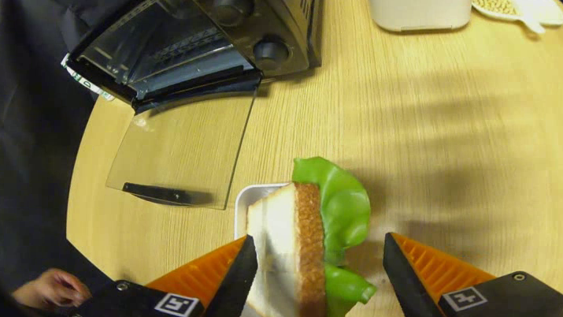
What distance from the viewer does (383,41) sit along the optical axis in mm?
248

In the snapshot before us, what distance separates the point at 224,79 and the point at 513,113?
33.1cm

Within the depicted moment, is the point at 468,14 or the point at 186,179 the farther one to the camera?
the point at 186,179

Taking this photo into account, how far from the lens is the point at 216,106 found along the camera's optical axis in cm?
33.6

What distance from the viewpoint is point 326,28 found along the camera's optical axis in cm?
29.4

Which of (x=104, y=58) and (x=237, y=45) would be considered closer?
(x=237, y=45)

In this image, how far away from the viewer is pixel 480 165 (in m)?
0.177

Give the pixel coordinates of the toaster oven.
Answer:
(204,31)

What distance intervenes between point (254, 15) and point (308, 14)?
0.314 ft

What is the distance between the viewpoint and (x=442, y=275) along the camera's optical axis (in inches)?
3.34

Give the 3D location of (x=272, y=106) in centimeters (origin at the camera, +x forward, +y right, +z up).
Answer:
(29.4, -1.2, 6.8)

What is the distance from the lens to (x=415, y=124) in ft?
0.701

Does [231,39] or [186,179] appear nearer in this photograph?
[231,39]

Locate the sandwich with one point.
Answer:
(306,252)

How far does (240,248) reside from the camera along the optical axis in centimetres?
13.6

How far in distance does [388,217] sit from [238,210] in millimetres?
129

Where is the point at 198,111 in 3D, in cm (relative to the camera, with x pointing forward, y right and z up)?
(35.3, -12.0, 7.4)

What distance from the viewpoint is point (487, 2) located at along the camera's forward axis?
0.181 meters

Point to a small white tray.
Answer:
(241, 209)

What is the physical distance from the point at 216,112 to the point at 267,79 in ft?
0.285
